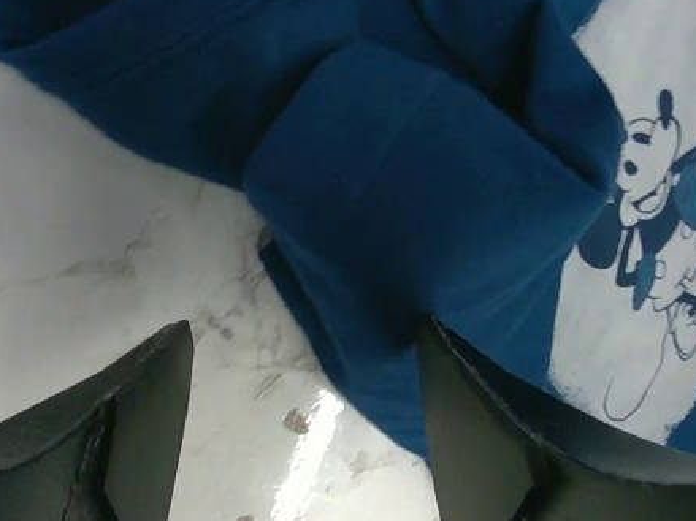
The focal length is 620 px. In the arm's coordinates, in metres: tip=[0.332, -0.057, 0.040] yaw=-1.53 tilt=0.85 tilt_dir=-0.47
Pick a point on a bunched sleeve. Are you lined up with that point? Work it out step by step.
Bunched sleeve: at (427, 211)
Spot straight below the gripper: (252, 312)
Offset right in the image ≈ 0.023 m
Offset up in the image ≈ 0.030 m
Image right, in the arm's axes = (cos(yaw), sin(yaw)) = (cos(-1.53), sin(-1.53)) = (0.041, -0.999)
Image up, in the arm's axes = (-sin(yaw), cos(yaw)) = (0.999, 0.041)
Move = offset right · image right + offset up · image up = 0.023 · (0.041, -0.999) + 0.030 · (0.999, 0.041) = (0.031, -0.022) m
New position = tip + move = (0.332, -0.057) + (0.031, -0.022) = (0.363, -0.079) m
Length of the move = √(0.031² + (-0.022)²) = 0.038 m
Lined up (within 0.02 m)? 0.038 ≥ 0.02, so no
